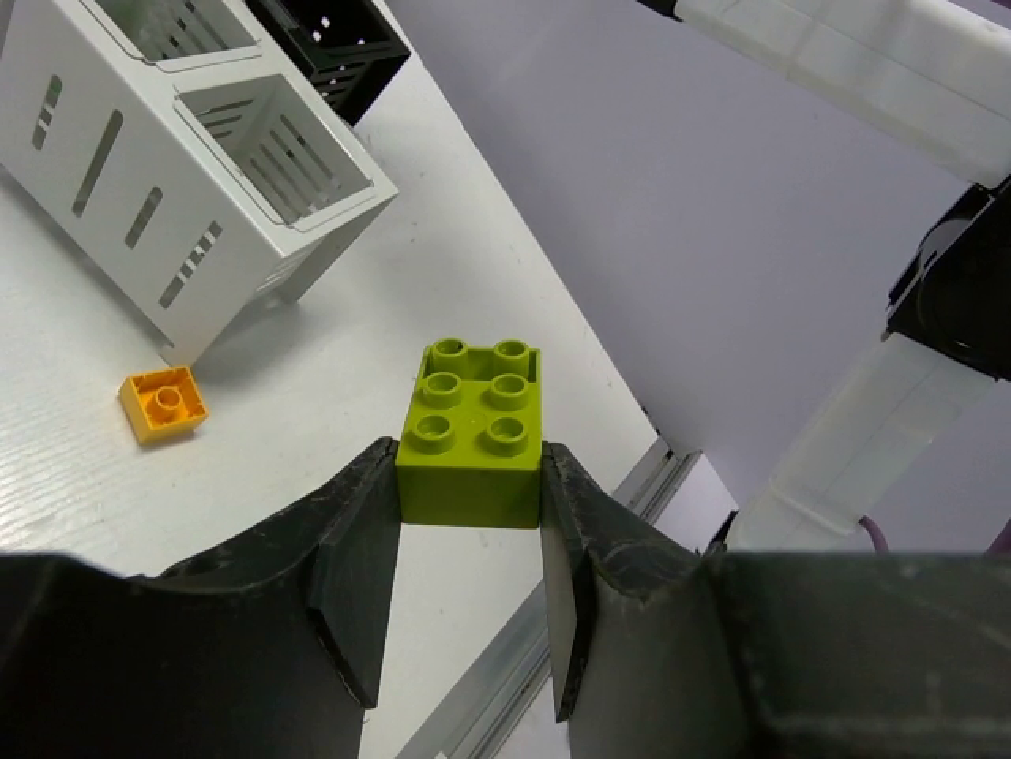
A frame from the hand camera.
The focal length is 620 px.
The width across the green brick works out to 3.0 cm.
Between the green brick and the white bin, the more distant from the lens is the white bin.
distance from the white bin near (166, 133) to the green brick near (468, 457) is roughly 23.0 cm
